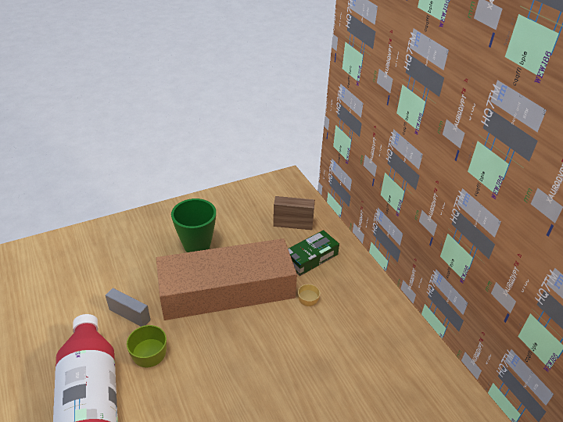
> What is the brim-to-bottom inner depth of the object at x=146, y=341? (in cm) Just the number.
2.5
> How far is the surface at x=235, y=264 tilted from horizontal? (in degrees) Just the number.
0
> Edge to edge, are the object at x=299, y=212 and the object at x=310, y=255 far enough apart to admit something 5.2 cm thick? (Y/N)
N
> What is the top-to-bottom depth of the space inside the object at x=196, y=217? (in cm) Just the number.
6.6
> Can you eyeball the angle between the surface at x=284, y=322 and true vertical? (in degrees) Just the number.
90
